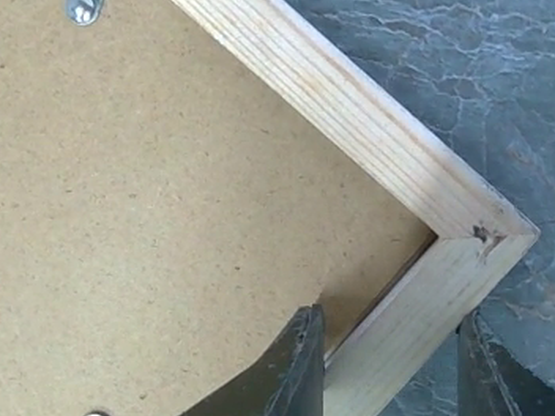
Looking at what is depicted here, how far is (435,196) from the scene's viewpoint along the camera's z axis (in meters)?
0.139

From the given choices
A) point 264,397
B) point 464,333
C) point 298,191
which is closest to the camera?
point 264,397

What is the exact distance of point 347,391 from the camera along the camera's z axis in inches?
5.80

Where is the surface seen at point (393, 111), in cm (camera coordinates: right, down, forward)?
(2.4, -2.0, 13.9)

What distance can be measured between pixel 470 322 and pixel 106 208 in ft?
0.278

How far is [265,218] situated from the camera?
156mm

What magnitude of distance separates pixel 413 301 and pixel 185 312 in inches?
2.11

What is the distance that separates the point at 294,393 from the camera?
0.097 m

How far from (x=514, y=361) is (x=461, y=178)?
0.045 meters

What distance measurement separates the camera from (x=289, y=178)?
15.4 cm

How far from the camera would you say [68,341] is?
0.547 ft

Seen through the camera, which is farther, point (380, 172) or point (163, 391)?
point (163, 391)

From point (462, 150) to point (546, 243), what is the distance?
30mm

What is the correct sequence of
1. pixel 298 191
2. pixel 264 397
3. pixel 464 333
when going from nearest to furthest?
pixel 264 397 → pixel 464 333 → pixel 298 191

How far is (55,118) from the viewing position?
161 millimetres

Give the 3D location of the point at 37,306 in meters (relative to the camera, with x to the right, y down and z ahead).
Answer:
(-0.054, 0.023, 0.167)

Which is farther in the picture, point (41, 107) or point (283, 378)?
point (41, 107)

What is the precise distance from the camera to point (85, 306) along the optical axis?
165 mm

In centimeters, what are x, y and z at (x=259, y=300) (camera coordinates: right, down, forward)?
(-0.3, 2.1, 15.9)

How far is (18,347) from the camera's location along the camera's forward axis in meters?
0.169

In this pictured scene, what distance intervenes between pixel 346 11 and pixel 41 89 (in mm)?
68

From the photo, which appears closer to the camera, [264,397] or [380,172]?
[264,397]
